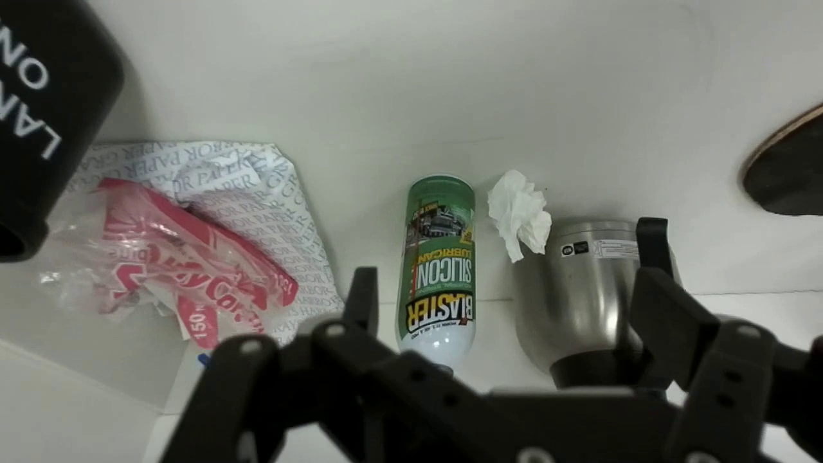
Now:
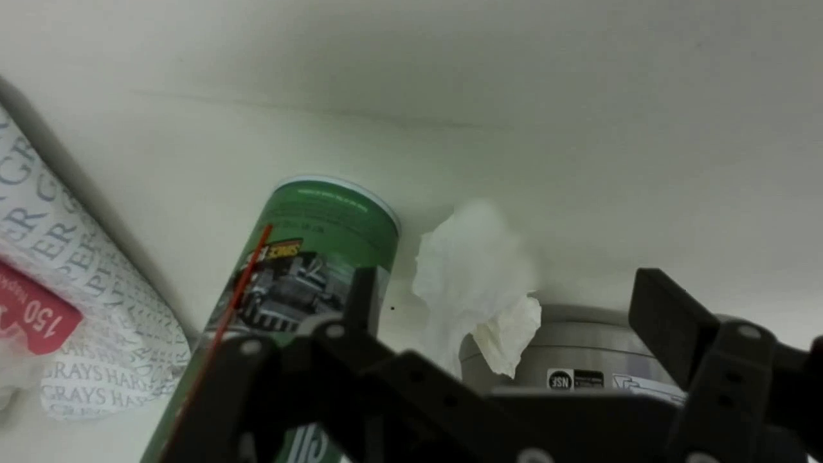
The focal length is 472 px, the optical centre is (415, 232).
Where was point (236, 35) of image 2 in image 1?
[406, 120]
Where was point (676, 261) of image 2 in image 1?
[610, 180]
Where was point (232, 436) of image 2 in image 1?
on the gripper
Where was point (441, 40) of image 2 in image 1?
[488, 107]
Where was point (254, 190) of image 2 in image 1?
[401, 187]
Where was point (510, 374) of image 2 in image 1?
[542, 252]
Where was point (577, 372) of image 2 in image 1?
[575, 243]
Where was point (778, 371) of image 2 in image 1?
on the gripper
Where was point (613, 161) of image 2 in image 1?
[566, 139]
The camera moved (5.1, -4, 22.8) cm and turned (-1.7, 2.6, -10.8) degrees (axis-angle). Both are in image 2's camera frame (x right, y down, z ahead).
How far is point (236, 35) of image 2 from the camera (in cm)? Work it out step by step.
Same point in image 1: (406, 120)
Lens distortion: small
With the camera's turn undone = (406, 120) rotated by (1.7, -2.6, 10.8) degrees = (407, 103)
Shift in x = 407 − 236 = 171 px
Pixels from centre = 407 − 415 = -8 px
Depth = (focal length × move right − pixels from centre × move ahead) / shift = (472 × 5.1 − (-8) × 22.8) / 171 = (2407.2 − (-182.4)) / 171 = 2589.6 / 171 = 15.1 cm
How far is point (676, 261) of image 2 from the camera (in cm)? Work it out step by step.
Same point in image 1: (610, 180)
Lens distortion: small
With the camera's turn undone = (610, 180) rotated by (1.7, -2.6, 10.8) degrees = (593, 202)
Shift in x = 593 − 676 = -83 px
Pixels from centre = 593 − 415 = 178 px
Depth = (focal length × move right − pixels from centre × move ahead) / shift = (472 × 5.1 − 178 × 22.8) / (-83) = (2407.2 − 4058.4) / (-83) = -1651.2 / (-83) = 19.9 cm
